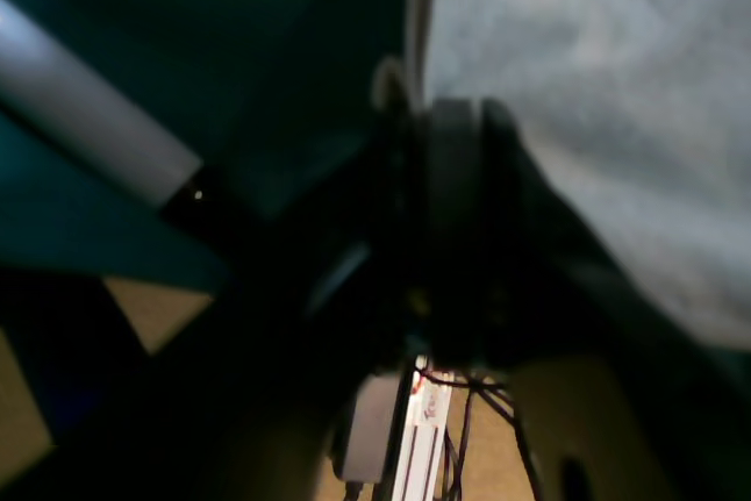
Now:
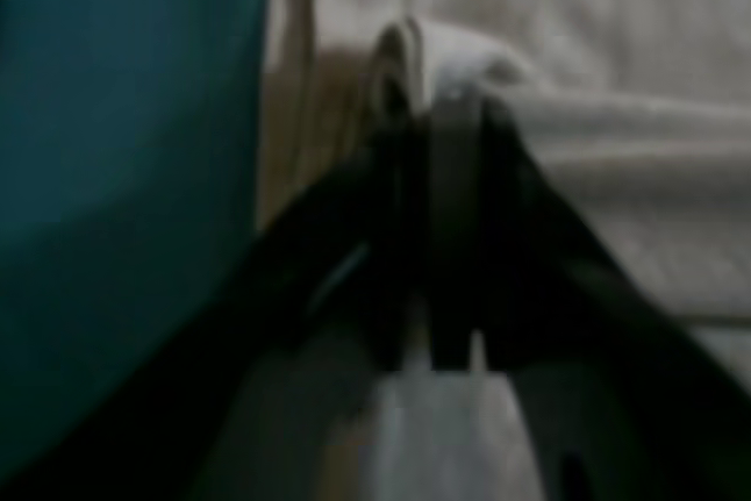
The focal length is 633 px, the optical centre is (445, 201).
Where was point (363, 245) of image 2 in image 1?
on the gripper
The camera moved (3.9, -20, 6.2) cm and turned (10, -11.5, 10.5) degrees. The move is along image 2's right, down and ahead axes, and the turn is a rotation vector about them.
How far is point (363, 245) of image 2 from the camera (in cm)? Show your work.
In image 1: it moves with the camera, so can't triangulate
Depth by eye ~ 8.1 cm
